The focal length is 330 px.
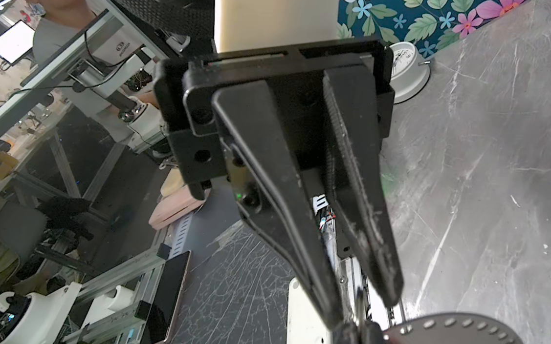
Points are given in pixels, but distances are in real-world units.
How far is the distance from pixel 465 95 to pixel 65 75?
0.805 m

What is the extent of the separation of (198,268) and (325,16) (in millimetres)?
643

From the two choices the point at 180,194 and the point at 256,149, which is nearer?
the point at 256,149

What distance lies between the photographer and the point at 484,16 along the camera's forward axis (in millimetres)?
603

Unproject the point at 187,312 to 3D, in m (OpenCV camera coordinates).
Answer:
(-0.141, 0.230, 0.652)

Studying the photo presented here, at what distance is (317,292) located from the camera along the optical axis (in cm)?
9.4

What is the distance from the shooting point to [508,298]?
1.005 feet

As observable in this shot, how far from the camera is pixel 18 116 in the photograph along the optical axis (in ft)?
2.612

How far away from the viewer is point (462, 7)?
59.8 centimetres

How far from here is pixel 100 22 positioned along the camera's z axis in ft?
2.569

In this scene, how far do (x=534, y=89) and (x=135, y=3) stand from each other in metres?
0.499

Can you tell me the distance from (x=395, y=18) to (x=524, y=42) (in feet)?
0.852

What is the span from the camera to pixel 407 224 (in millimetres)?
440

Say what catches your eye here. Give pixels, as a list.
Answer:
- keyring (475, 328)

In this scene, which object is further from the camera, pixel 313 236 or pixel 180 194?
pixel 180 194

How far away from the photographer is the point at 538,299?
0.286 m

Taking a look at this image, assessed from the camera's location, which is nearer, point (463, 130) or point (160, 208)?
point (463, 130)

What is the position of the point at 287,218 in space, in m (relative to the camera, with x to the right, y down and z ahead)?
(0.005, 0.013, 0.102)
